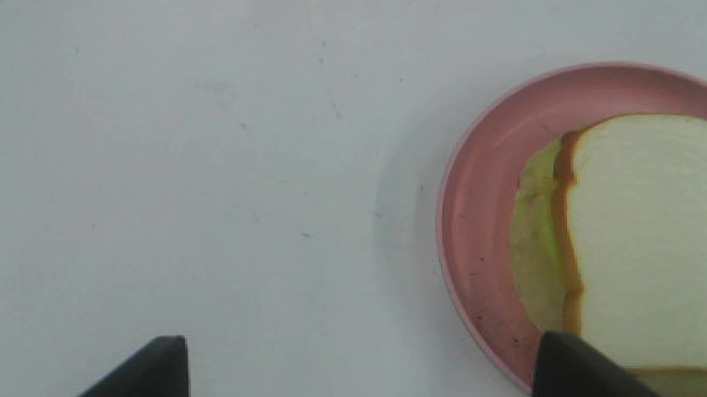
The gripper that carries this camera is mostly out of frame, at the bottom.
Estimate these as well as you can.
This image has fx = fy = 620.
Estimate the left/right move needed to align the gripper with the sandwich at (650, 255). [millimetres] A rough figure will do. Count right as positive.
143
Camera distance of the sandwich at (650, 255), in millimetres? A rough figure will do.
303
